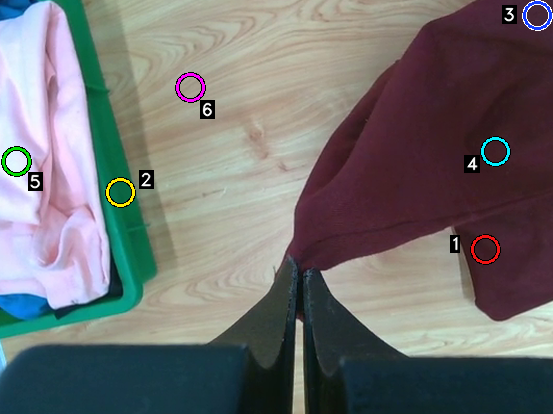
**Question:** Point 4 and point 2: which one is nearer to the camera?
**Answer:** point 4

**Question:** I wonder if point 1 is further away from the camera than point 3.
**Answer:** yes

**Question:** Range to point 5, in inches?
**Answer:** 12.2 in

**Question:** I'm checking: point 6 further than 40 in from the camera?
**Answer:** no

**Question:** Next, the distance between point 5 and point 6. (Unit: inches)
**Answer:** 5.8 in

